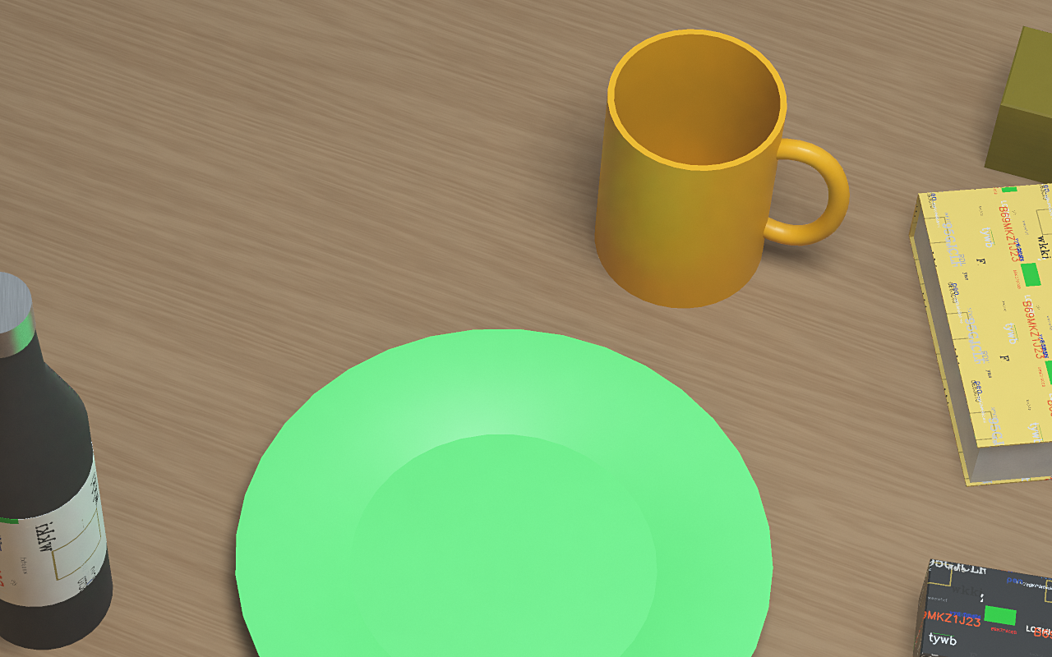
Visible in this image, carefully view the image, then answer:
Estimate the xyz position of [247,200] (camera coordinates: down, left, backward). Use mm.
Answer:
(-63, 137, -1553)

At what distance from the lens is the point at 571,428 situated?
1.477 m

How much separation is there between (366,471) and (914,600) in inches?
10.20

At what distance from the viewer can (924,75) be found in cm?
161.3

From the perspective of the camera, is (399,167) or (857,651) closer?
(857,651)

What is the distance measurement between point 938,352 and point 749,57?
0.563ft

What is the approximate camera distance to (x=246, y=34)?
161.2 centimetres

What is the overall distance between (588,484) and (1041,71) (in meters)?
0.312

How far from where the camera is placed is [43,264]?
152.7cm

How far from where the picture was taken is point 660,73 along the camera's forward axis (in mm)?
1499

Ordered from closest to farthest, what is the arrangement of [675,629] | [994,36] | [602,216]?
[675,629]
[602,216]
[994,36]

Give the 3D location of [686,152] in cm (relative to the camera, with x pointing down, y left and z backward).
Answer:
(-8.7, -7.9, -155.4)

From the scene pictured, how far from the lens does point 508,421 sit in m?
1.479

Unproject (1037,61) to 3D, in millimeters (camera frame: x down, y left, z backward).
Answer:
(-132, -252, -1552)

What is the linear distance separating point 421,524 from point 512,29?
0.987 feet

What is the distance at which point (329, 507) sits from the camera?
1446 millimetres

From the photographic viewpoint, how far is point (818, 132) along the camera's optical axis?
5.214ft

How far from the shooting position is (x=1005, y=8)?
5.379 feet

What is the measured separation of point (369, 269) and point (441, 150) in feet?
0.266

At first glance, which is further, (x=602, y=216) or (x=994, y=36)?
(x=994, y=36)

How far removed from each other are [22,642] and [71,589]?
4.9 centimetres

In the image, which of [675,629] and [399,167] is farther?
[399,167]

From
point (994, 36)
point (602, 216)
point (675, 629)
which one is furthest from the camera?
point (994, 36)
